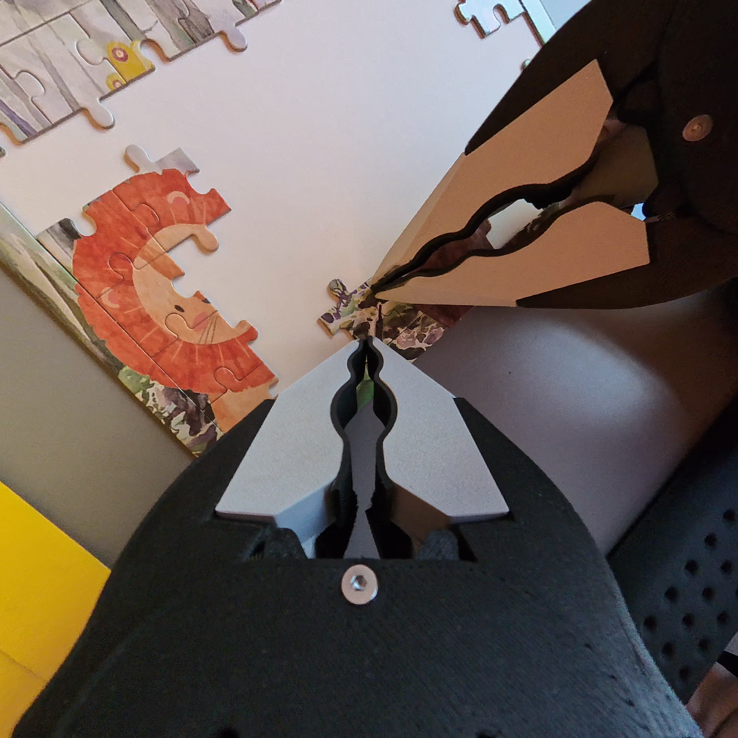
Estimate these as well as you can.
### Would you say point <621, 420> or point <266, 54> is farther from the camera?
point <621, 420>

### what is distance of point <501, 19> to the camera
17.5 centimetres

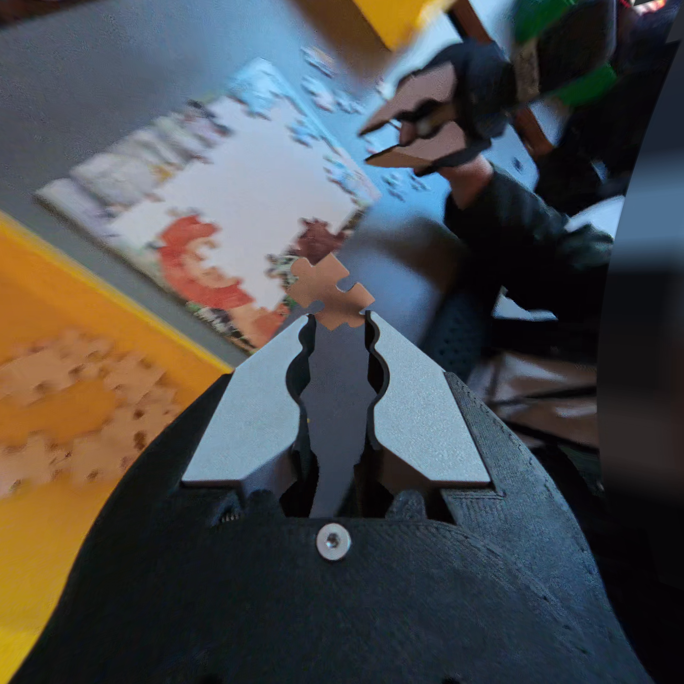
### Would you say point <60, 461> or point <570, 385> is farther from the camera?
point <570, 385>

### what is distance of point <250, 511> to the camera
5.8 centimetres

